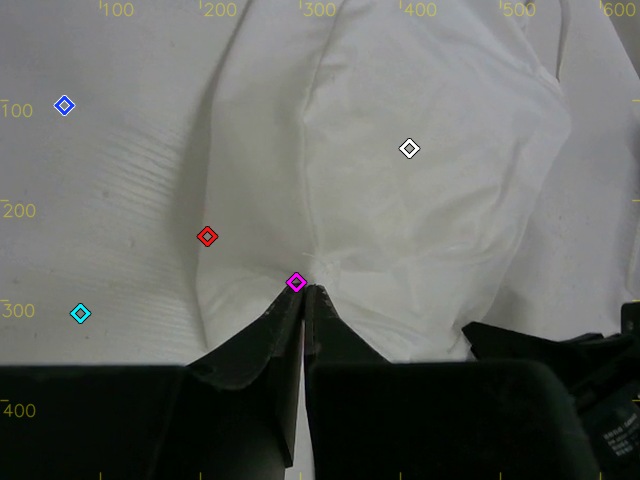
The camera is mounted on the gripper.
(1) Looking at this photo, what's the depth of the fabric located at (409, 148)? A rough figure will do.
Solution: 300 mm.
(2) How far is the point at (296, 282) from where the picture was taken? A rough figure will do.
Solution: 246 mm.
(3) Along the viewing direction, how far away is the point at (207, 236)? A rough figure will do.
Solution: 213 mm.
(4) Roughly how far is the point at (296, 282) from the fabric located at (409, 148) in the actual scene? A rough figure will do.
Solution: 133 mm.
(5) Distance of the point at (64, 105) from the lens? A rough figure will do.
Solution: 173 mm.
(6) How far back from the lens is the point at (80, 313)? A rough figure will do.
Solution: 180 mm.
